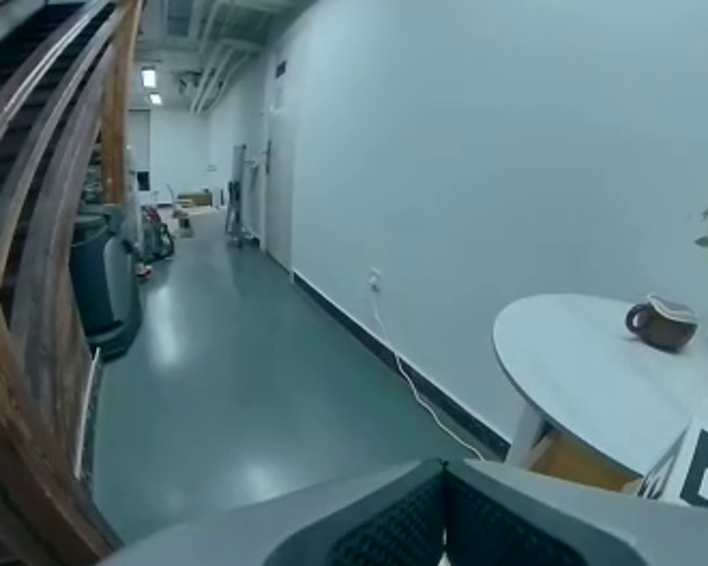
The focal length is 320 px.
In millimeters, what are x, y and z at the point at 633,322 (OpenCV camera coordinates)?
(421, 57, 373)

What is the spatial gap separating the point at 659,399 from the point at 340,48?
7.170ft

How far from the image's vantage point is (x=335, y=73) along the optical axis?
5.918 feet

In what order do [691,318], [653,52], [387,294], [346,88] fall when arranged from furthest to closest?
[346,88]
[387,294]
[653,52]
[691,318]

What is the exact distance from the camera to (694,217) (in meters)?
0.455

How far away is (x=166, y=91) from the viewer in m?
3.783

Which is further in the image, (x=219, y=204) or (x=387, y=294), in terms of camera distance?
(x=219, y=204)

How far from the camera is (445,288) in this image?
1193 millimetres

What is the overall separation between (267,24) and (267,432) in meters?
3.709

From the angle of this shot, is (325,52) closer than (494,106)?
No

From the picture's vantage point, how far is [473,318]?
42.52 inches

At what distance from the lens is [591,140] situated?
25.62 inches

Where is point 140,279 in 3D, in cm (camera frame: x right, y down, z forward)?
(-166.9, -4.2, 243.8)

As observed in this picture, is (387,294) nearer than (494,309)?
No

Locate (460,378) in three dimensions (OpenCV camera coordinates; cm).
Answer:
(40.1, 37.2, 116.9)

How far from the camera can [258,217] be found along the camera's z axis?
136.77 inches

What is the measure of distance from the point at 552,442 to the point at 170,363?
1.695m

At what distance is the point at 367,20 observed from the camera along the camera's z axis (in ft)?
4.843

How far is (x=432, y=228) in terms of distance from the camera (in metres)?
1.217

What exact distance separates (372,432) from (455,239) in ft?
2.657

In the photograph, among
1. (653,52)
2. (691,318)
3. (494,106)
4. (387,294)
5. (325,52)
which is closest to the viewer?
(691,318)

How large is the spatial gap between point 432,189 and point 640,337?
3.077 feet

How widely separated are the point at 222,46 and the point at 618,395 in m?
4.264
